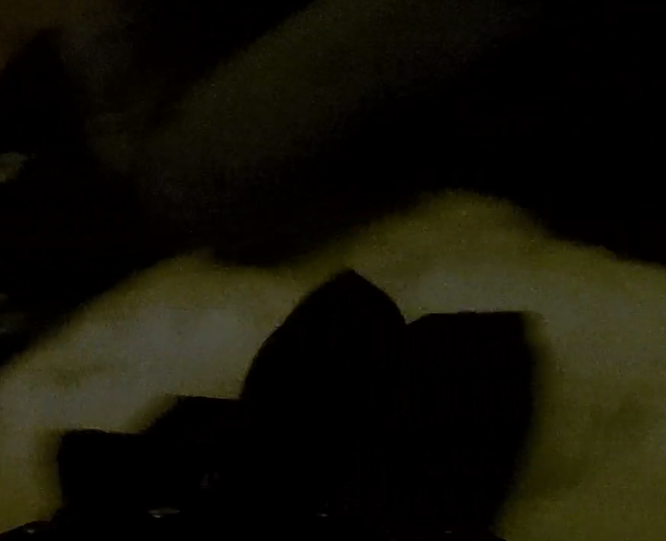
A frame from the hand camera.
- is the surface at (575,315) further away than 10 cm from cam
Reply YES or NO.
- YES
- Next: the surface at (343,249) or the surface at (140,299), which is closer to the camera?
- the surface at (343,249)
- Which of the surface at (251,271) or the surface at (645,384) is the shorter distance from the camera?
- the surface at (645,384)
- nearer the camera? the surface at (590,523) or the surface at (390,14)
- the surface at (590,523)
